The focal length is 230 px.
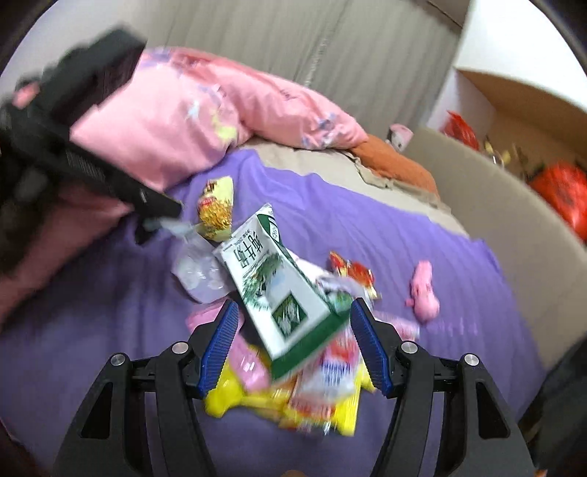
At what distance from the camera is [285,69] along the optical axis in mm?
1479

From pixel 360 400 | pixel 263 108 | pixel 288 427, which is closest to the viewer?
pixel 288 427

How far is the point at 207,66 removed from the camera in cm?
36.9

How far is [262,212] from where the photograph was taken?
0.758ft

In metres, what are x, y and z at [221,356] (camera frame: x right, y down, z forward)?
(-0.031, 0.047, 0.085)

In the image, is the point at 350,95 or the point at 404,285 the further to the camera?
the point at 350,95

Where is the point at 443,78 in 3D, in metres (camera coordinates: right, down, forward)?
(1.493, -1.684, 1.416)

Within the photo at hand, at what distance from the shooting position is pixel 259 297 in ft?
0.588

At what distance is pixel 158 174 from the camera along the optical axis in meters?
0.249

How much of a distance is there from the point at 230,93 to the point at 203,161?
0.215m

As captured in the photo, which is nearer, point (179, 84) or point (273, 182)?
point (179, 84)

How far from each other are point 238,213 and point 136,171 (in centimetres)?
15.7

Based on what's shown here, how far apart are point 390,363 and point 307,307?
0.283 feet

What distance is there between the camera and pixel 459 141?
3.175 feet

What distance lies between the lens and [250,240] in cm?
21.8

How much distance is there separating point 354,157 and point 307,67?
4.334ft

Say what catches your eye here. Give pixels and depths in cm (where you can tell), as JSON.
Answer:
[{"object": "red foil wrapper", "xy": [352, 273]}, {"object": "pink duvet", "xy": [191, 113], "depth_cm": 29.7}, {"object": "white-and-green milk carton", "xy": [273, 289], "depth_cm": 17.5}, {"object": "clear crumpled plastic wrapper", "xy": [194, 269]}, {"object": "purple bedspread", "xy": [385, 235], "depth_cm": 42.5}, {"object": "small pink plush toy", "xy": [423, 289], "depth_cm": 29.4}]

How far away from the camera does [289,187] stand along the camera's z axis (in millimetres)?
436
